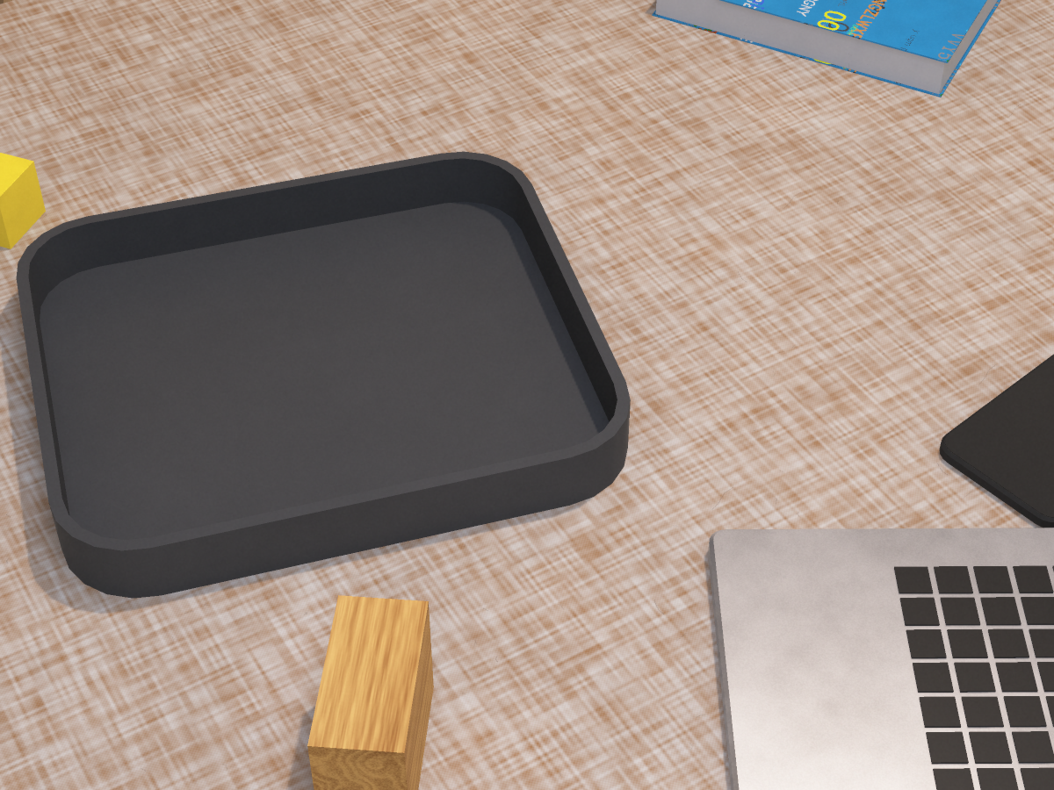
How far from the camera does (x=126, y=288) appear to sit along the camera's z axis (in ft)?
3.401

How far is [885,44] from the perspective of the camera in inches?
45.91

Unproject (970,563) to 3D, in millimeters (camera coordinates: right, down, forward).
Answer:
(213, 81, 880)

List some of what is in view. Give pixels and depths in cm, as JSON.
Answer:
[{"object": "tray", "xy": [312, 372], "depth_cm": 98.8}]

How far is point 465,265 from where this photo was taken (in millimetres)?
1050

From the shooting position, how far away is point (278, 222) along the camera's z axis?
3.495 feet

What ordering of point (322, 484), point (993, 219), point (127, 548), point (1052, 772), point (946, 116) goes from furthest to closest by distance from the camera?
1. point (946, 116)
2. point (993, 219)
3. point (322, 484)
4. point (127, 548)
5. point (1052, 772)

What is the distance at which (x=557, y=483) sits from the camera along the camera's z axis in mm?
909

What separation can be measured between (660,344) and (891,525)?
17.1 cm

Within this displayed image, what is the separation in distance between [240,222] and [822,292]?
0.336m

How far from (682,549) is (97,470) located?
0.984 ft

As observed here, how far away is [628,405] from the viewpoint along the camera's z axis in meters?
0.924

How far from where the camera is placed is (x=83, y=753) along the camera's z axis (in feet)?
2.683

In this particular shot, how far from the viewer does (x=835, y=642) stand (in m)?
0.846

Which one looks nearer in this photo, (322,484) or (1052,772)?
(1052,772)

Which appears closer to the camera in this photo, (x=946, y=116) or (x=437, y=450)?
(x=437, y=450)

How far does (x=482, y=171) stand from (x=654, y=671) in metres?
0.353

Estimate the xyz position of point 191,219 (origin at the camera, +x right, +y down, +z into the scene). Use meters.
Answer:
(-0.192, -0.100, 1.045)
